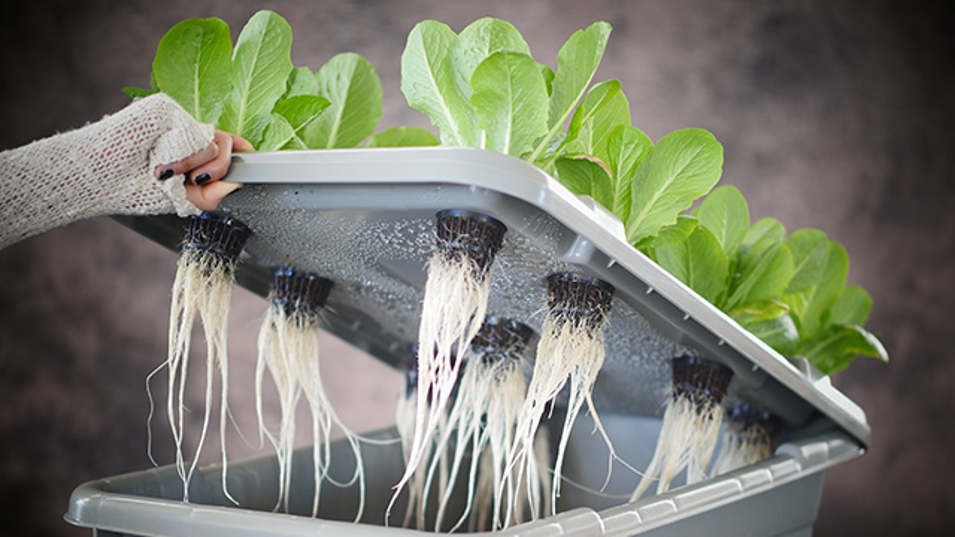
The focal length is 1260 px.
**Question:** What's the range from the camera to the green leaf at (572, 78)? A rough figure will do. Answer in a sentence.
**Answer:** In this image, the depth of the green leaf at (572, 78) is roughly 36 inches.

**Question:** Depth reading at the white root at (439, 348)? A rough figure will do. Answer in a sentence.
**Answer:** The white root at (439, 348) appears at a camera distance of 35 inches.

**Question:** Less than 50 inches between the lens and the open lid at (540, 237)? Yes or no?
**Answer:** Yes.

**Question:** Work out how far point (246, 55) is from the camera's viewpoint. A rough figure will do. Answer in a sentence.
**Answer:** The camera depth at point (246, 55) is 38 inches.

